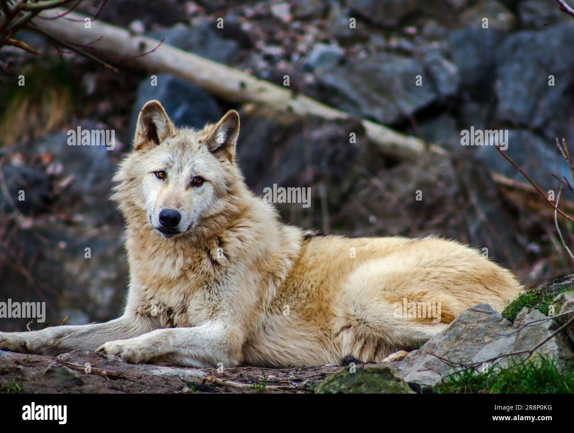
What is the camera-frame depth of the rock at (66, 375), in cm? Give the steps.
Edges: (47, 366), (82, 385)
True size across the view: about 28.1 cm
Size in pixels = sqrt((82 - 47)^2 + (385 - 366)^2) = 40 px
Focal length: about 560 px
Distance = focal length * true size / size in pixels = 560 * 28.1 / 40 = 393.4 cm
